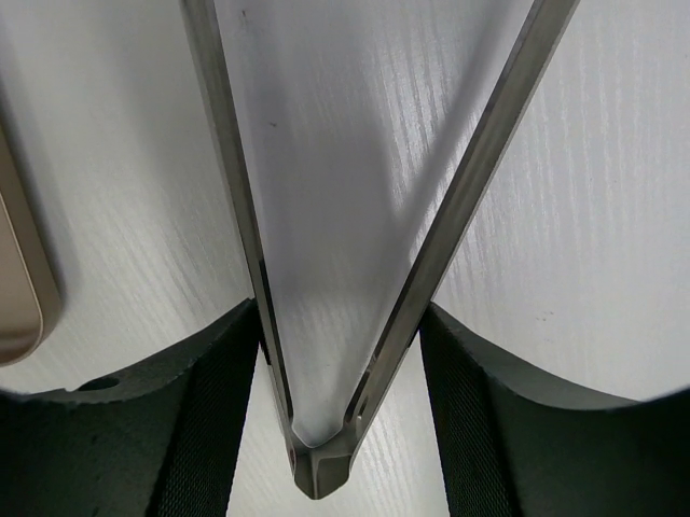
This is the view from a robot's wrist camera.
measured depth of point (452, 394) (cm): 10.0
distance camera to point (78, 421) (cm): 4.7
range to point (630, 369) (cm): 17.9
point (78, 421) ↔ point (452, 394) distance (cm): 7.8
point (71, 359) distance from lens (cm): 15.6
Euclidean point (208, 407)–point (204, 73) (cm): 9.1
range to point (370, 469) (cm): 19.2
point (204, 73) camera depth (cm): 12.0
